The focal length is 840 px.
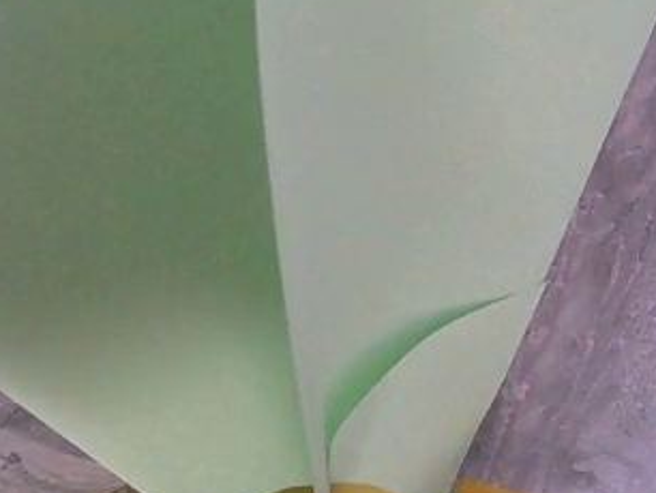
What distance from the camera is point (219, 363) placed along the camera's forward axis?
114 millimetres

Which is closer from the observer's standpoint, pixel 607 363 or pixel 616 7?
pixel 616 7

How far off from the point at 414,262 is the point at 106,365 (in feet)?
0.166

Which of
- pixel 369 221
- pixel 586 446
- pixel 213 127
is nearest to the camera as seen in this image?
pixel 213 127

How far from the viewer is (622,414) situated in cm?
22.3

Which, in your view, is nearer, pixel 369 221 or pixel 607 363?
pixel 369 221

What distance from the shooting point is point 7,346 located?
9.6 cm

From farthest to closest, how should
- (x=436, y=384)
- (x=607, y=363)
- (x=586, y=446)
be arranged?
(x=586, y=446) > (x=607, y=363) > (x=436, y=384)

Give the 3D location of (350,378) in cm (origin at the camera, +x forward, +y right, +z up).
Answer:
(13.2, 0.3, -2.0)

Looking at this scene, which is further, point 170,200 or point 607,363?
point 607,363

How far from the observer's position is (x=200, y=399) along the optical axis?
0.116m

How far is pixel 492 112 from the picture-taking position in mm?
123

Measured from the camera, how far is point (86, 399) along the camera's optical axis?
4.20 inches

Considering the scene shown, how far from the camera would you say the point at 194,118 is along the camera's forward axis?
0.092 metres

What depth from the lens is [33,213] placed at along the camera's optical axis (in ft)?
0.286

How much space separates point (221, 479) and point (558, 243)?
7.4 cm

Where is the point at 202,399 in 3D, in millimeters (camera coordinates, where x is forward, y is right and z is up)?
(116, -17, -21)

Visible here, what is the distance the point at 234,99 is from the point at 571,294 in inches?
3.89

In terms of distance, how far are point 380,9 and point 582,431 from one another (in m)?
0.148

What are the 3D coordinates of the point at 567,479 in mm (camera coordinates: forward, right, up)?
(226, 63, -62)

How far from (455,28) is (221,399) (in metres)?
0.059

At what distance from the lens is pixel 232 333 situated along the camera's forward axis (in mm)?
112

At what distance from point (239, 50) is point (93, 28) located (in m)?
0.017
